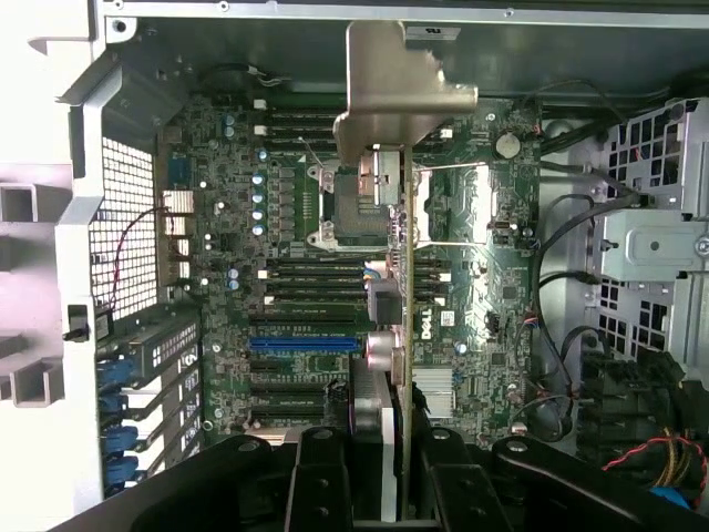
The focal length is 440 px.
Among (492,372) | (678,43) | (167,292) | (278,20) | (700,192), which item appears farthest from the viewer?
(492,372)

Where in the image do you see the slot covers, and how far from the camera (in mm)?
(154,367), 279 mm

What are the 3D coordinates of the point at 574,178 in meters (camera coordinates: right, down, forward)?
(0.191, -0.080, 0.375)

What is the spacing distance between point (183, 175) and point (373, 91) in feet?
0.985

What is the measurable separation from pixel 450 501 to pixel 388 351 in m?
0.058

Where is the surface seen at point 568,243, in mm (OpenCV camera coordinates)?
(190, -25, 383)

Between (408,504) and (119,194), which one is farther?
(119,194)

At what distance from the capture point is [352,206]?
0.361m

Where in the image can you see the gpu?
(407,321)

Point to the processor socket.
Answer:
[356, 200]

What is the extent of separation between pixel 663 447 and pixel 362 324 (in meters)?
0.234

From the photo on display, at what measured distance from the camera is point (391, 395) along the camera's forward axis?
12.8 centimetres

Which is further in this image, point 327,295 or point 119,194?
point 327,295

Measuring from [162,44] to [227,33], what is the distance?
4.7cm

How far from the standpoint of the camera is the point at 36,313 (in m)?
0.381

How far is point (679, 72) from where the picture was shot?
0.296 meters

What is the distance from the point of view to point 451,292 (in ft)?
1.216

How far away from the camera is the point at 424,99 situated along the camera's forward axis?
0.297ft

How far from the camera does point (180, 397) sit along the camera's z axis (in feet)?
1.082

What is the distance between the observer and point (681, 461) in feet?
0.982
